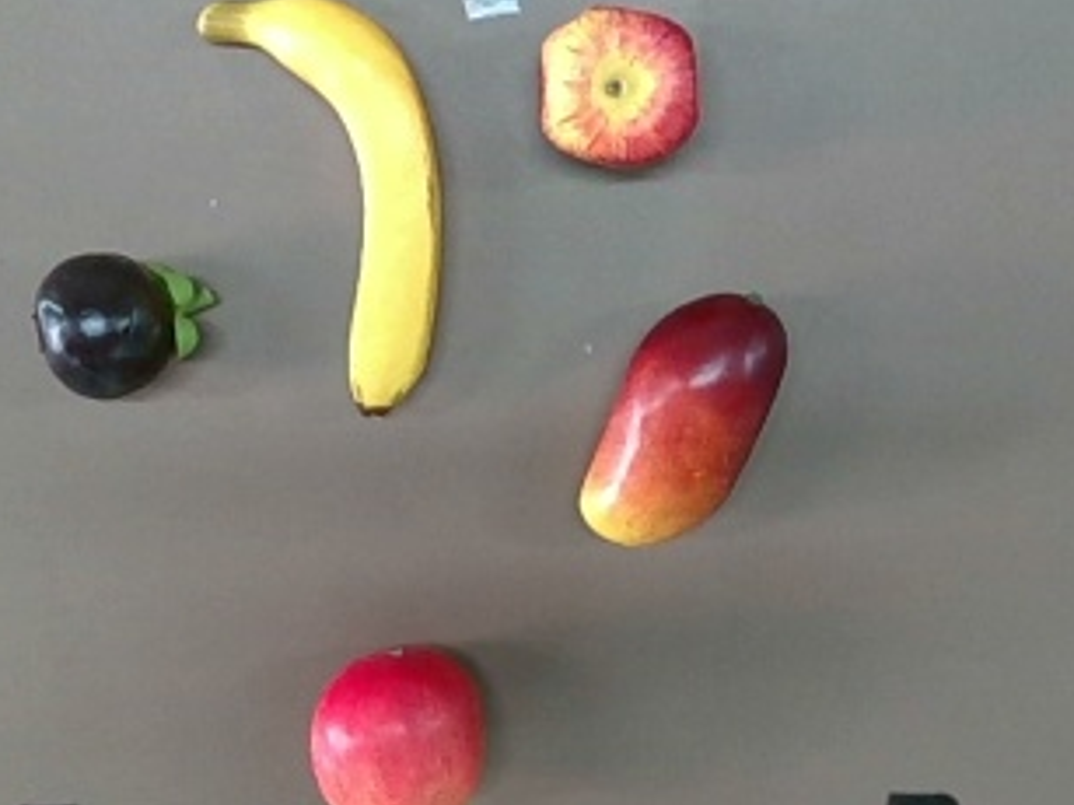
Question: What's the distance to the apple at pixel column 620, row 92 from the camera position?
(A) 55 centimetres (B) 17 centimetres (C) 30 centimetres
Answer: A

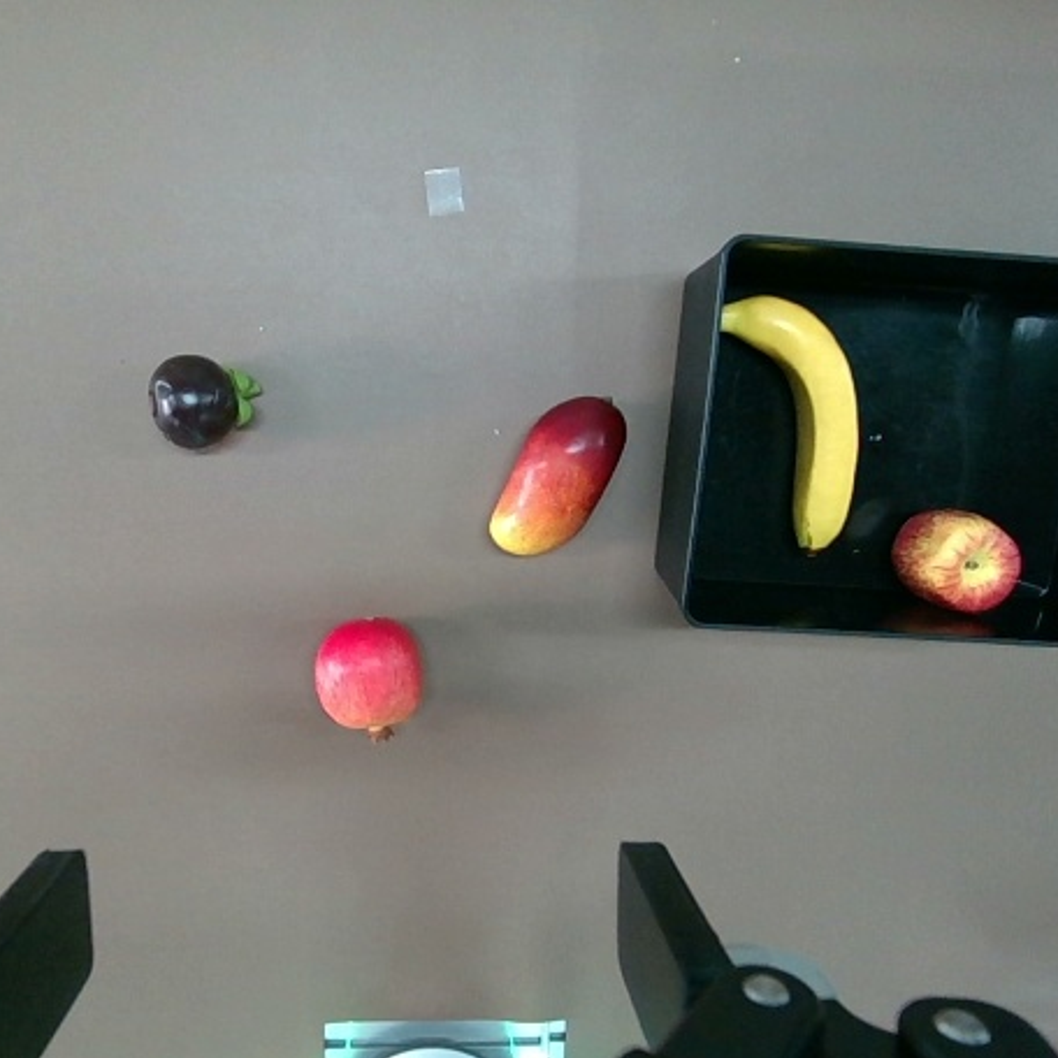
Question: What's the distance to the banana from the camera position?
(A) 95 centimetres (B) 59 centimetres
Answer: B

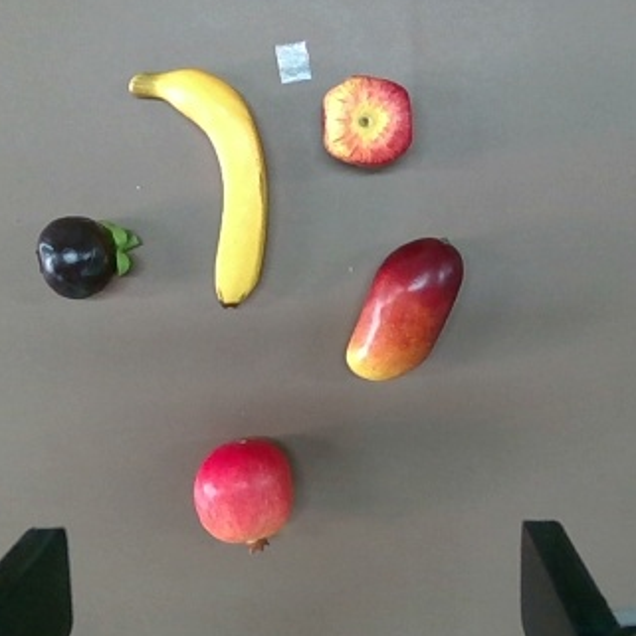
Question: What's the distance to the banana from the camera position?
(A) 57 centimetres (B) 30 centimetres (C) 107 centimetres
Answer: A

